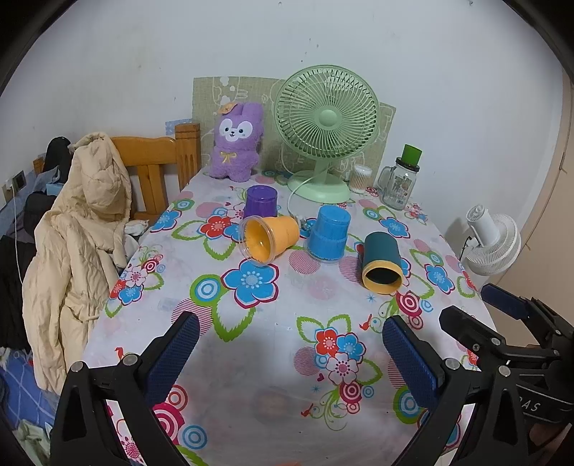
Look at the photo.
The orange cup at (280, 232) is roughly 0.068 m across.
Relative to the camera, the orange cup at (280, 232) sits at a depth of 0.326 m.
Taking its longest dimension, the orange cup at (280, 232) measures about 0.095 m.
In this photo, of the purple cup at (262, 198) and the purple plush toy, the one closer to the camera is the purple cup.
